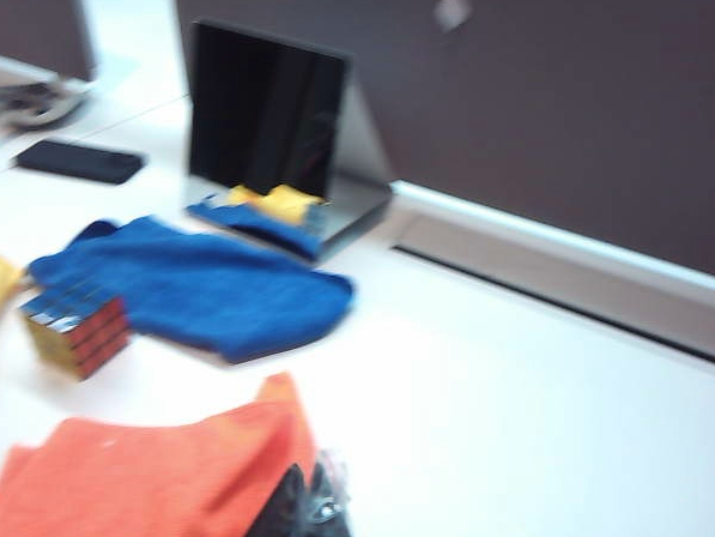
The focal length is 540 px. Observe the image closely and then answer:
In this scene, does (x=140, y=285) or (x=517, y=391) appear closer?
(x=517, y=391)

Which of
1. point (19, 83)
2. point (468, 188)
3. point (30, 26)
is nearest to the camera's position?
point (468, 188)

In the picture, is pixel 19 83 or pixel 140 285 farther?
pixel 19 83

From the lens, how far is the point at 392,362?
1.680 ft

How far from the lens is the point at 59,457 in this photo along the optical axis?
39.7 centimetres

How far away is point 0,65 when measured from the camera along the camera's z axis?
1057 millimetres

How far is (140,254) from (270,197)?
0.155 metres

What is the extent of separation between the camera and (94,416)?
0.441 metres

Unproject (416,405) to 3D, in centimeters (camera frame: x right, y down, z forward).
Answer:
(5.1, 11.9, 47.3)

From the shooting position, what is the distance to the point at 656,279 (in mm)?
654

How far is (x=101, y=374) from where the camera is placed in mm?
476

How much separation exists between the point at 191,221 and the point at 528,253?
0.423 metres

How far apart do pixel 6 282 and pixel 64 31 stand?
55.6 cm

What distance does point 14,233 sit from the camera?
2.063 ft

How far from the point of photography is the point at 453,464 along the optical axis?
1.409 feet

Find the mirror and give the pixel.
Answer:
(270, 109)

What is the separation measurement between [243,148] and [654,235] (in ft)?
1.605

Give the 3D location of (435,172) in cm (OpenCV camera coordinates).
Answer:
(10.4, -12.9, 72.8)
